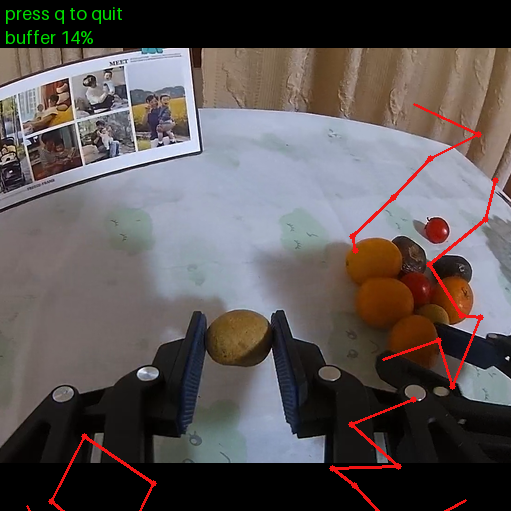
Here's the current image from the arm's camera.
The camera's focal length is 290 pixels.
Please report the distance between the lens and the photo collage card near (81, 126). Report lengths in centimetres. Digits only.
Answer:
24.8
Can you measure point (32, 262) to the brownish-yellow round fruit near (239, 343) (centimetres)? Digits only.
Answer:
20.4
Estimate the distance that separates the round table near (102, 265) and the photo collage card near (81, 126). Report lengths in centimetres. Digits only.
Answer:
17.4
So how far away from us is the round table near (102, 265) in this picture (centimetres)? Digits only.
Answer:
19.9
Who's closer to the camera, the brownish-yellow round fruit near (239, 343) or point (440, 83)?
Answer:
brownish-yellow round fruit near (239, 343)
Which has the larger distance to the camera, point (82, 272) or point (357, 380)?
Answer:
point (82, 272)
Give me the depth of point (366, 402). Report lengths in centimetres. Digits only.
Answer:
6.4
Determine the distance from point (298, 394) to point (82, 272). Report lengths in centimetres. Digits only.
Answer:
19.0
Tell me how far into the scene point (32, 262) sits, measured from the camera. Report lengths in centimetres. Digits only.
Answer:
19.0
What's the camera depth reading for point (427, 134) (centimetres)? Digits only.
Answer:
73.0
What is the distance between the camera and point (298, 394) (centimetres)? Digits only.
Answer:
7.2
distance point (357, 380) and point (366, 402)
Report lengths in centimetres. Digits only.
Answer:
1.0
